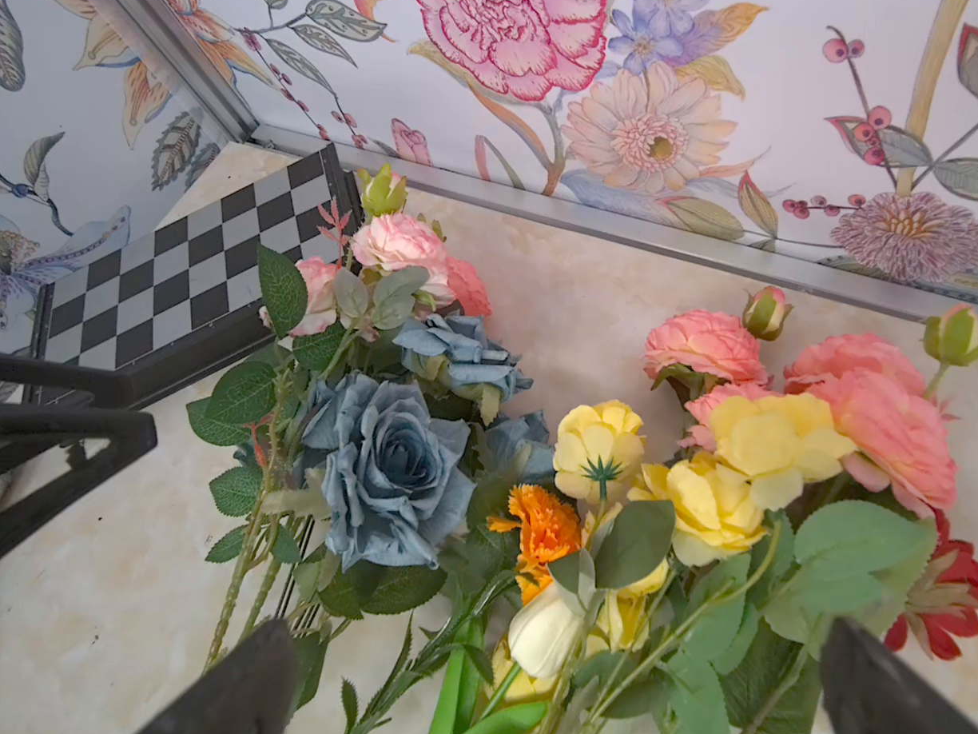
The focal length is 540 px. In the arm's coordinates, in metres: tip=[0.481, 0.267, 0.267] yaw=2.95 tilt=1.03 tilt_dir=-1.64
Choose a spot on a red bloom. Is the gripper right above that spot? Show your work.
Red bloom: pixel (950, 593)
Where the gripper would land: (636, 691)
Error right in the picture ≈ 0.148 m
Error up in the picture ≈ 0.038 m
Picture right, in the arm's axes = (cos(yaw), sin(yaw)) = (cos(2.95), sin(2.95)) = (-0.982, 0.190)
Picture up, in the arm's axes = (-sin(yaw), cos(yaw)) = (-0.190, -0.982)
Move = error right × picture right + error up × picture up = 0.148 × (-0.982, 0.190) + 0.038 × (-0.190, -0.982) = (-0.153, -0.009) m
Goal = tip + move = (0.481, 0.267) + (-0.153, -0.009) = (0.328, 0.258) m
Length of the move = √((-0.153)² + (-0.009)²) = 0.153 m
Lined up (within 0.02 m)? 0.153 ≥ 0.02, so no
